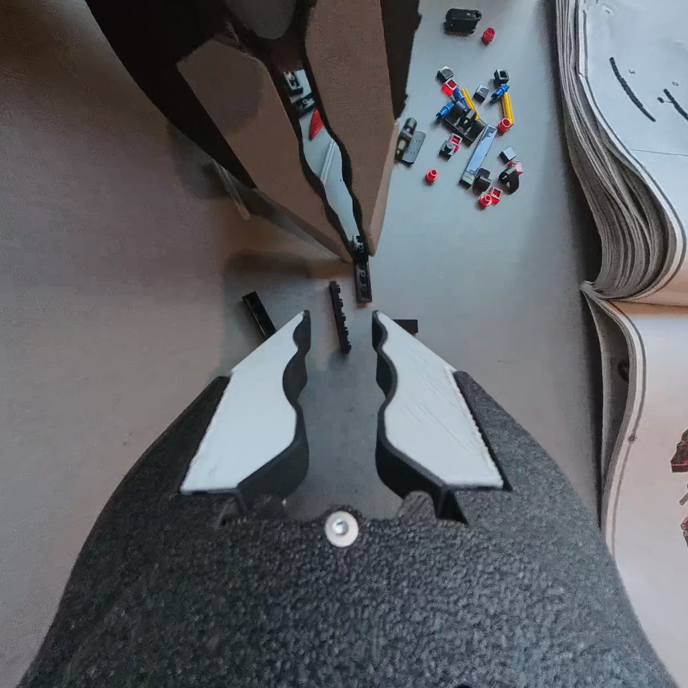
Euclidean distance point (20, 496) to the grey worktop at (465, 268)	10 inches
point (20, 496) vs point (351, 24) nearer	Point (351, 24)
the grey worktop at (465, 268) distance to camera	7 inches
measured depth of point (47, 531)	5 inches
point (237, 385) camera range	4 inches
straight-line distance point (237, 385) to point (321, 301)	3 inches
